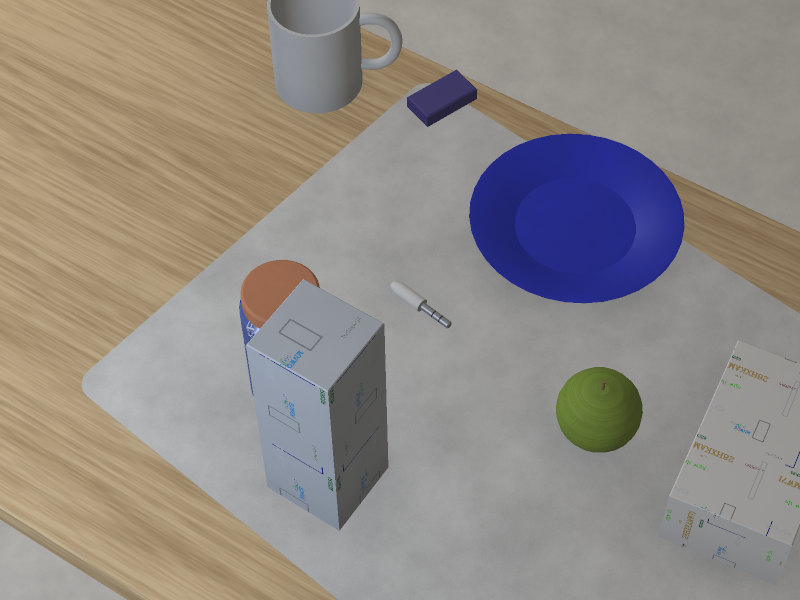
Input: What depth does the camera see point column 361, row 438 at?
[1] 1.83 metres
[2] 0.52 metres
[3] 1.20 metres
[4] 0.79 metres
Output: [3] 1.20 metres
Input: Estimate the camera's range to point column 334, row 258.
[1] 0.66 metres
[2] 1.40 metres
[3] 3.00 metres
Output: [2] 1.40 metres
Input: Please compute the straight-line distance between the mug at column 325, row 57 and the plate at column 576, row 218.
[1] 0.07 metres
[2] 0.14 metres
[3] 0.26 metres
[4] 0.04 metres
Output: [3] 0.26 metres
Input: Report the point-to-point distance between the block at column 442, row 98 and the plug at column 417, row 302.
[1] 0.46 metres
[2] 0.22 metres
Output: [2] 0.22 metres
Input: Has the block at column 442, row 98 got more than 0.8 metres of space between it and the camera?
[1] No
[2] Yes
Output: [2] Yes
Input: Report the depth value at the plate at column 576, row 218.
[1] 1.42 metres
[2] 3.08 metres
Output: [1] 1.42 metres
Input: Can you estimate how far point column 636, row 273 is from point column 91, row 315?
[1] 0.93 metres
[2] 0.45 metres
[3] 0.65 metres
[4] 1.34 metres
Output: [2] 0.45 metres
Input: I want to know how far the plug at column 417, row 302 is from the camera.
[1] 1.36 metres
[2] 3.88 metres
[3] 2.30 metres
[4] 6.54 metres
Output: [1] 1.36 metres
